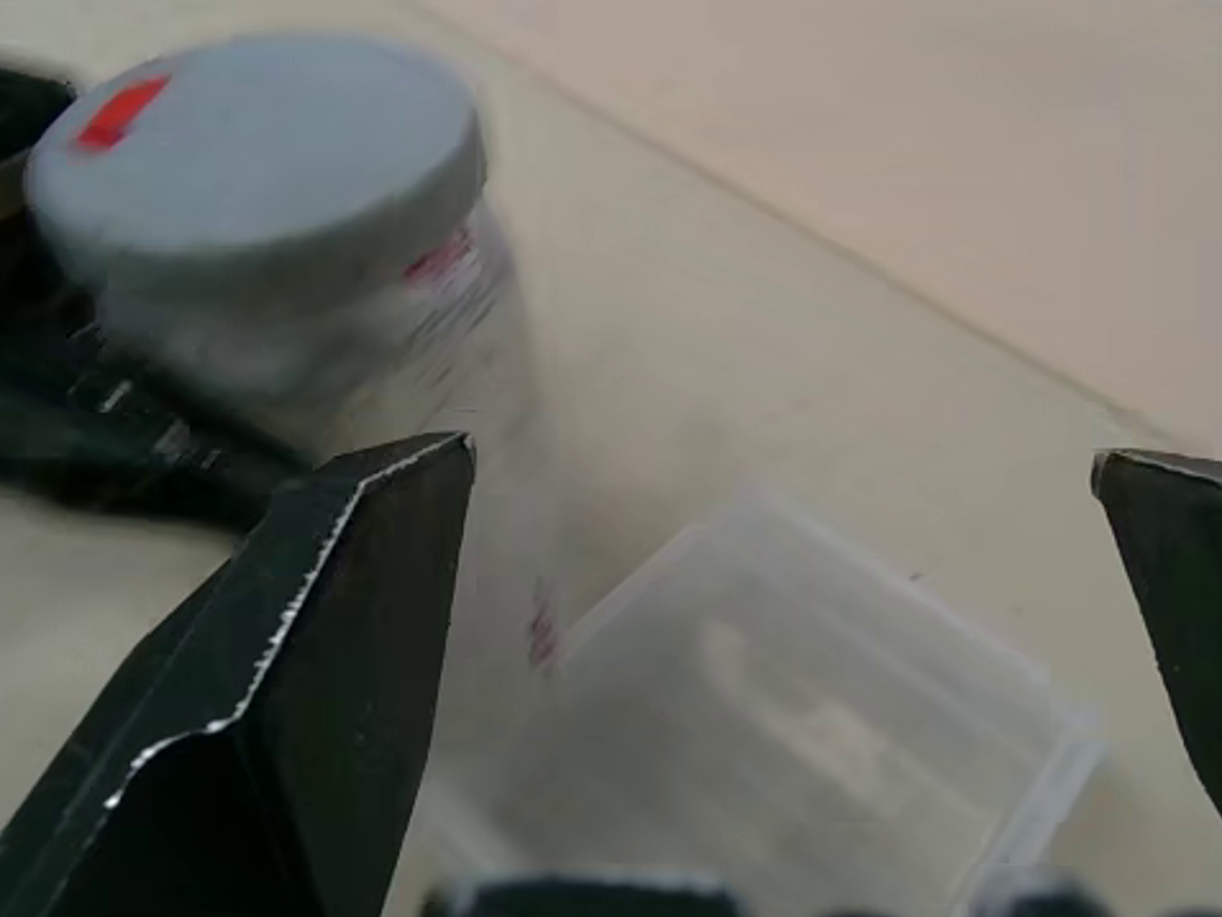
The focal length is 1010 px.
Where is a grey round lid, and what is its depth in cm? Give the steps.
Location: (265, 167)
Edge pixels: (33, 212), (480, 135)
Size in the image = √((480 - 33)² + (212 - 135)²) = 454 px
True size ≈ 4.9 cm
Distance = focal length · true size / size in the image = 1010 · 4.9 / 454 = 10.9 cm
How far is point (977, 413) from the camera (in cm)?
31.1
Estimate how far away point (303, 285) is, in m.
0.110
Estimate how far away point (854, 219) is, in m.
0.389
